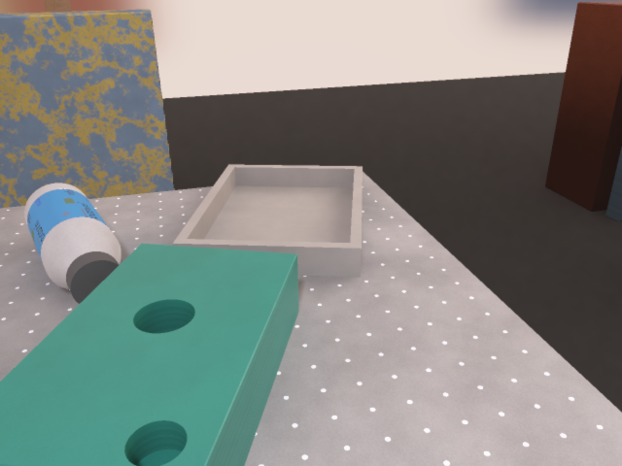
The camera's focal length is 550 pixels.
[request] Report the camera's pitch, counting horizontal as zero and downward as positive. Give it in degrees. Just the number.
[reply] 25
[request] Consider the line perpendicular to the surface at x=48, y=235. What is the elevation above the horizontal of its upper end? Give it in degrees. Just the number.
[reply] 44
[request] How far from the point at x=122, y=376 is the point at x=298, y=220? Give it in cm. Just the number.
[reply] 23.7
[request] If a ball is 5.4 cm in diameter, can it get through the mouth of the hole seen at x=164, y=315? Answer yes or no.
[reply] No
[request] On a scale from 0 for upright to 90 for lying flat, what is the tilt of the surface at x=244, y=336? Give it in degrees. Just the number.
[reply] 90
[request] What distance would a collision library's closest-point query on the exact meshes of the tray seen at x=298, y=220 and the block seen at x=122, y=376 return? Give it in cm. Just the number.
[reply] 3.5
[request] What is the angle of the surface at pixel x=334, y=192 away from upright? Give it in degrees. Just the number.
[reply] 90
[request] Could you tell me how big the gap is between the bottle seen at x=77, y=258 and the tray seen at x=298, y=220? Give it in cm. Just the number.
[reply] 3.2
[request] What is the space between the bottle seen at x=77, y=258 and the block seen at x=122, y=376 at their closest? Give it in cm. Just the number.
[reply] 0.5
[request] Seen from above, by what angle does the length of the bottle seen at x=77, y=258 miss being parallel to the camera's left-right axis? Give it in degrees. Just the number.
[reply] 58
